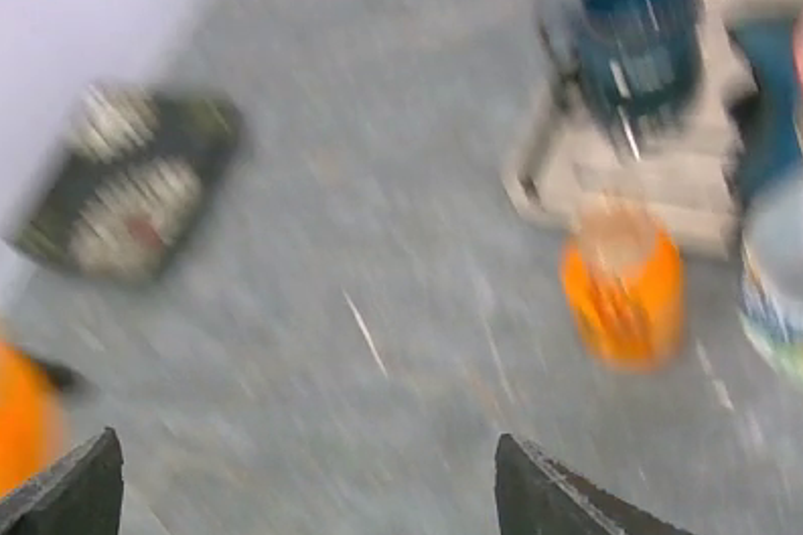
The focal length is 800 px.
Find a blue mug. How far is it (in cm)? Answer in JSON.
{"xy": [627, 43], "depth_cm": 52.1}
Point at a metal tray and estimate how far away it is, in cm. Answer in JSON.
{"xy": [562, 159], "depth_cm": 56.4}
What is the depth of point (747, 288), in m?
0.366
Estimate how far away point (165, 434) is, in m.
0.602
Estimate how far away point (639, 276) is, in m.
0.409
